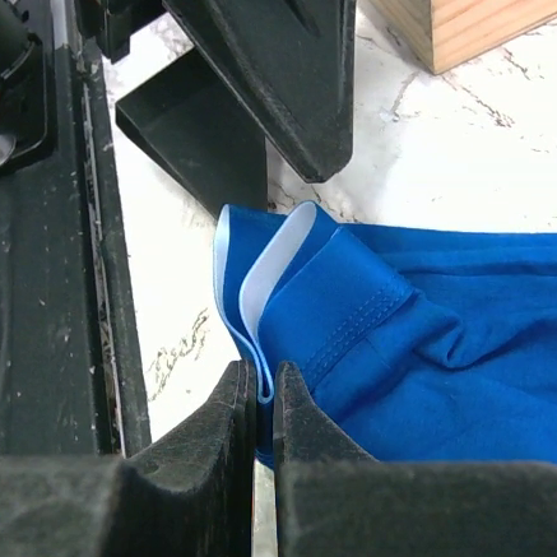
Relative to the gripper, is the blue cloth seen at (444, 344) on the left? (yes/no)

No.

